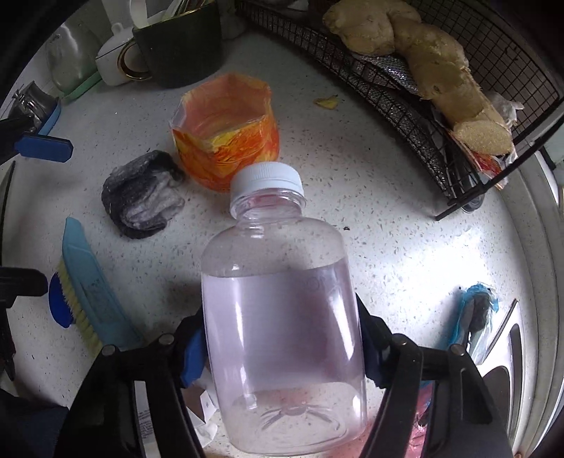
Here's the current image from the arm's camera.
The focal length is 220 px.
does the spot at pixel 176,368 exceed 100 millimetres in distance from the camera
No
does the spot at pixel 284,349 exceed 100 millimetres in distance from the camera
No
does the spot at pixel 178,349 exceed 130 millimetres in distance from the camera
No
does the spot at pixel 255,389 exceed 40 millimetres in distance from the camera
Yes
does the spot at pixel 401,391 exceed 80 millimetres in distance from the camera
No
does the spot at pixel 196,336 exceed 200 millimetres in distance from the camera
No
